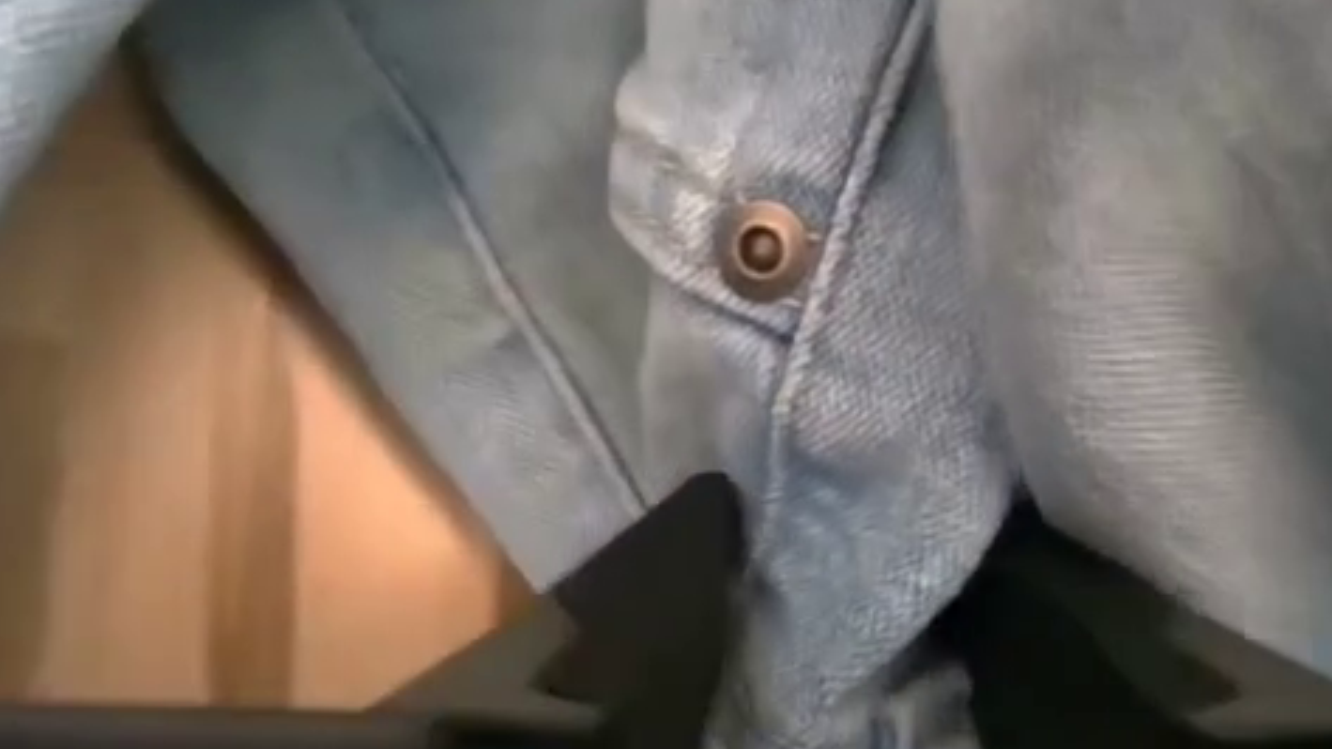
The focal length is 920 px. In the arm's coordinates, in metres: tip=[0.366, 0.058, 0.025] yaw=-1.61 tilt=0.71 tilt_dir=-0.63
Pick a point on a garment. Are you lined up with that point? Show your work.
Garment: pixel (832, 381)
Going straight down, the gripper lands at: (840, 537)
Gap right in the image ≈ -0.015 m
Gap up in the image ≈ 0.012 m
Image right, in the arm's axes = (cos(yaw), sin(yaw)) = (cos(-1.61), sin(-1.61)) = (-0.039, -0.999)
Image up, in the arm's axes = (-sin(yaw), cos(yaw)) = (0.999, -0.039)
Move = gap right × image right + gap up × image up = -0.015 × (-0.039, -0.999) + 0.012 × (0.999, -0.039) = (0.013, 0.015) m
Target = tip + move = (0.366, 0.058) + (0.013, 0.015) = (0.379, 0.073) m
Length of the move = √(0.013² + 0.015²) = 0.01985 m
Lined up (within 0.02 m)? 0.01985 < 0.02, so yes
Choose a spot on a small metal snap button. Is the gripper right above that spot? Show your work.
Small metal snap button: pixel (764, 246)
Going straight down, the gripper lands at: (840, 537)
Gap right in the image ≈ -0.021 m
Gap up in the image ≈ 0.026 m
Image right, in the arm's axes = (cos(yaw), sin(yaw)) = (cos(-1.61), sin(-1.61)) = (-0.039, -0.999)
Image up, in the arm's axes = (-sin(yaw), cos(yaw)) = (0.999, -0.039)
Move = gap right × image right + gap up × image up = -0.021 × (-0.039, -0.999) + 0.026 × (0.999, -0.039) = (0.027, 0.020) m
Target = tip + move = (0.366, 0.058) + (0.027, 0.020) = (0.393, 0.078) m
Length of the move = √(0.027² + 0.020²) = 0.034 m
Lined up (within 0.02 m)? 0.034 ≥ 0.02, so no
